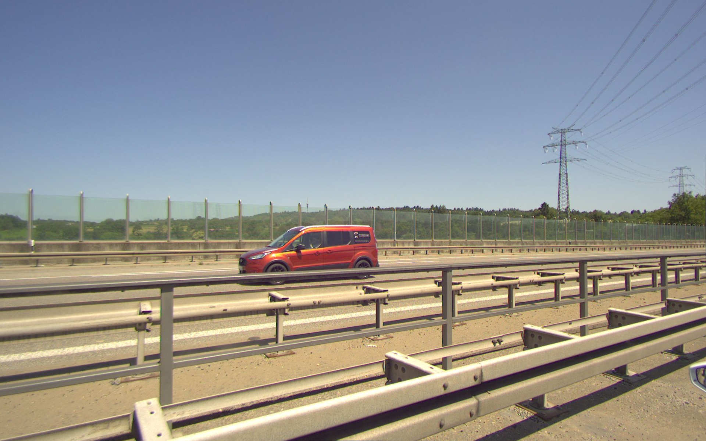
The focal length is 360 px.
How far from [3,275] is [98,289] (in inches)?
292

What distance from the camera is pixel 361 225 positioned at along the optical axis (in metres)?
13.0

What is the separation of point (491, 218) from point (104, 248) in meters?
30.8

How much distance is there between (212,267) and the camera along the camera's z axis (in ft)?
54.6

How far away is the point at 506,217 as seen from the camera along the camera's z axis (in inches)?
1412

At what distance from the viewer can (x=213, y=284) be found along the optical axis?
34.2 feet

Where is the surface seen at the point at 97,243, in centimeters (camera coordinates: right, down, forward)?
(-1342, 102, 1886)

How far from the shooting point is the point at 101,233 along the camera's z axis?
62.9ft

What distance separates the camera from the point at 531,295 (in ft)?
25.1

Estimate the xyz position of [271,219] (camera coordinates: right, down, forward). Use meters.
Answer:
(-5.48, -0.21, 23.68)

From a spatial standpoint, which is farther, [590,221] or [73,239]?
[590,221]

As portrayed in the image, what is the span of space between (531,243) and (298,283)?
31.9m

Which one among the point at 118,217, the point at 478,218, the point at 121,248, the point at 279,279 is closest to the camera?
the point at 279,279

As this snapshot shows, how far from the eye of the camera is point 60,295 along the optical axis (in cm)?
867

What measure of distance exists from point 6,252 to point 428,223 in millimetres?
26521

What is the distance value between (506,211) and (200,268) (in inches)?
1172

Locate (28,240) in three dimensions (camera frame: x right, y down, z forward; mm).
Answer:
(-15824, 830, 17482)

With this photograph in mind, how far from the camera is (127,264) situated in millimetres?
17865

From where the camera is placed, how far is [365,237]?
43.2 feet

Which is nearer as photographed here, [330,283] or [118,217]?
[330,283]

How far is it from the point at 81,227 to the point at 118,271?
19.6ft

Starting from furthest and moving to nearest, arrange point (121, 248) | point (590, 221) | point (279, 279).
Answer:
point (590, 221)
point (121, 248)
point (279, 279)

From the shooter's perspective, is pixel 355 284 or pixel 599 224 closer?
pixel 355 284
